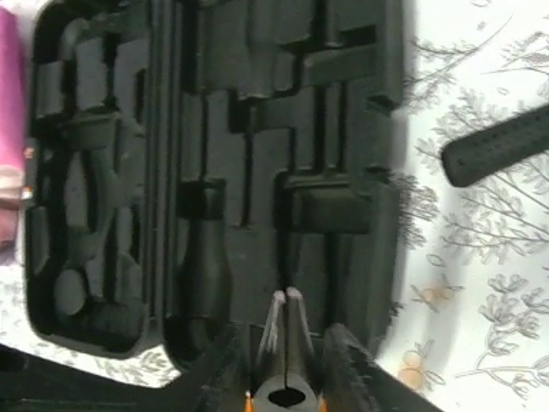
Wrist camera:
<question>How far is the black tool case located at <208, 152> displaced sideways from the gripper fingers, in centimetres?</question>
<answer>Should be 4.7 cm left.</answer>
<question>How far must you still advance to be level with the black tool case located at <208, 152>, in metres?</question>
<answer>About 0.178 m, forward only.</answer>
